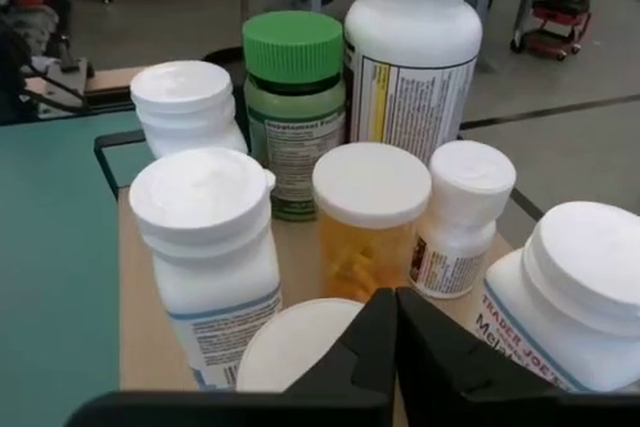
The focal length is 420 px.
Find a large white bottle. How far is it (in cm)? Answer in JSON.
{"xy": [414, 37], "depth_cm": 17.2}
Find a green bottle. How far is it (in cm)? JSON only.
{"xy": [293, 39], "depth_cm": 17.4}
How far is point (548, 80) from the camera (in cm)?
227.0
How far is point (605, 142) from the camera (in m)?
1.933
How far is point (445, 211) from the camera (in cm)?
17.1
